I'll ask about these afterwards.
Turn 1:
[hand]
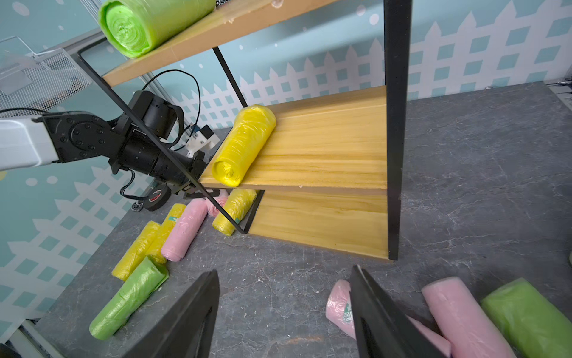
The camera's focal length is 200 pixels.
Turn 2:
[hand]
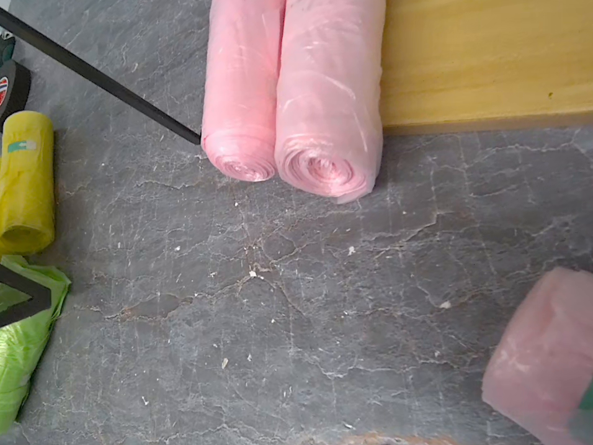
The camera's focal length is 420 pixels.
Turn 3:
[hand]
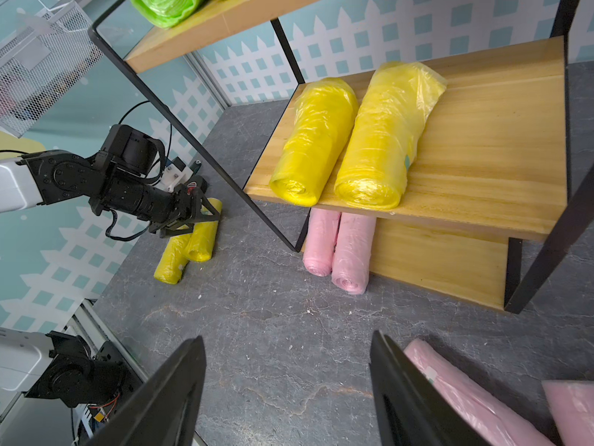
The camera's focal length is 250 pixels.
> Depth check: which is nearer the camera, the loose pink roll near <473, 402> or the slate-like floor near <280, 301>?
The loose pink roll
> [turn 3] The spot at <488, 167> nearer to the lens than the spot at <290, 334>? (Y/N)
Y
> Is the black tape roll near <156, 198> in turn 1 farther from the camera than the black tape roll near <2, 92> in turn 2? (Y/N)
Y
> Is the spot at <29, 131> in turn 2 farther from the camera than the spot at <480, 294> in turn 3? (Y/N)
Y
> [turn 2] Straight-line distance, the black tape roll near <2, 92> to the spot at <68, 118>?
Around 16.4 cm
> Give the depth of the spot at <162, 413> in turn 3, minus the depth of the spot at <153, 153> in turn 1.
-29.0 cm
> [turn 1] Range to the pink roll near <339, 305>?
Around 26.8 cm
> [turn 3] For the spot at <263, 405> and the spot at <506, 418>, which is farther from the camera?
The spot at <263, 405>
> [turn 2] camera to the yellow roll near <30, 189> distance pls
Around 37.3 cm
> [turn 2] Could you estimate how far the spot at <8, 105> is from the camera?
Around 48.4 cm
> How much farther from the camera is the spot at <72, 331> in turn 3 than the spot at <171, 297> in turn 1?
19.5 cm
